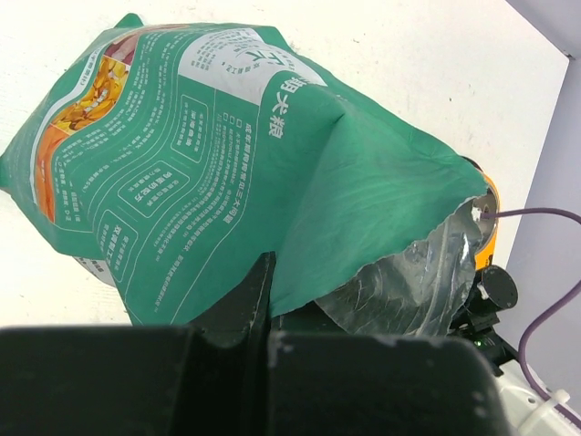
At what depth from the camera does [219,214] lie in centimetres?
13.9

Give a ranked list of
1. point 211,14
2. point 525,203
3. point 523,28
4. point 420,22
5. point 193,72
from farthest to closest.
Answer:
point 525,203 → point 523,28 → point 420,22 → point 211,14 → point 193,72

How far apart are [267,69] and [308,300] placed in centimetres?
9.1

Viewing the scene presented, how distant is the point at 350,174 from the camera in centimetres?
10.7

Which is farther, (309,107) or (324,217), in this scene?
(309,107)

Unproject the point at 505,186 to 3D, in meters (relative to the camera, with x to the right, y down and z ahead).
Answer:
(0.441, -0.064, 0.730)

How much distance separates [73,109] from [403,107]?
493 millimetres

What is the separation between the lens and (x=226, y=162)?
0.143 m

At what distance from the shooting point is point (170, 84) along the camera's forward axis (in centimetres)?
16.6

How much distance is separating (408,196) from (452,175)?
25 mm

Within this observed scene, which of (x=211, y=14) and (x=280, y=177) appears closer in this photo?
(x=280, y=177)

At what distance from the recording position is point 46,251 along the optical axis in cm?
38.0

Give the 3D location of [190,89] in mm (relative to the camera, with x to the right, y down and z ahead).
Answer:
(-44, -56, 158)

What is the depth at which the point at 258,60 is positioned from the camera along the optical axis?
0.465 ft

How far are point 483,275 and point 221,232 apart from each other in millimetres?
396

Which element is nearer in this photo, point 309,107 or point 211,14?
point 309,107

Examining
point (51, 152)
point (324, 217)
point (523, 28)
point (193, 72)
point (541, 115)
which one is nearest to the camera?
point (324, 217)

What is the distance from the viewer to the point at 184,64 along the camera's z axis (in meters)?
0.161

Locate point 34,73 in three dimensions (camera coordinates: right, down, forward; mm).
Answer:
(-253, -143, 350)

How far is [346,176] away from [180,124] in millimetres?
91

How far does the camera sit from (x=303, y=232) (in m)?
0.103

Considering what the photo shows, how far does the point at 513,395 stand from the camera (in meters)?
0.401

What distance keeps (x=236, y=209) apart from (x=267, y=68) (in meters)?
0.055
